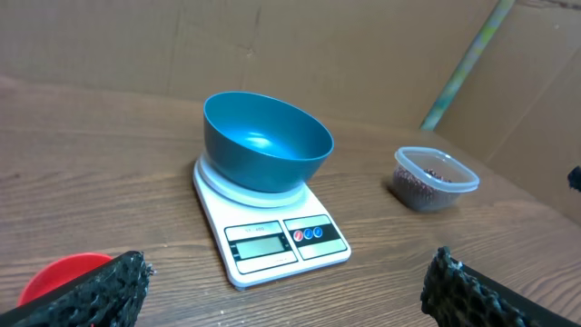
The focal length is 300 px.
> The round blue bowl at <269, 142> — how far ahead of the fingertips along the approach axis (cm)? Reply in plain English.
Moving straight along its axis, the tool tip reaches the level of the round blue bowl at <269, 142> after 34.5 centimetres.
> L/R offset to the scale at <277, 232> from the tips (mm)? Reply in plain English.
The left/right displacement of the scale at <277, 232> relative to the tool tip is 16 millimetres left.
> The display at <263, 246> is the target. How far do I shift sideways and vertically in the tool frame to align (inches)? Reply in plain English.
The in-plane displacement from the gripper axis to the display at <263, 246> amounts to 1.1 inches left and 5.5 inches down.
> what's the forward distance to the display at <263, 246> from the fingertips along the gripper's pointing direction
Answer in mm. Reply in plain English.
Counting only the direction the gripper points, the display at <263, 246> is ahead of the jaw tips by 167 millimetres.
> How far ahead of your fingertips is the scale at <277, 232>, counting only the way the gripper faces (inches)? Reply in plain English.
Looking down the gripper's axis, the fingertips are behind the scale at <277, 232> by 7.5 inches.
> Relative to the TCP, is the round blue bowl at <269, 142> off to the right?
Nope
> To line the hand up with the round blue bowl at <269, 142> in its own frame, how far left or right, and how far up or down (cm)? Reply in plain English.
To line the gripper up with the round blue bowl at <269, 142> in its own frame, it should move 3.4 centimetres left and 9.4 centimetres down.
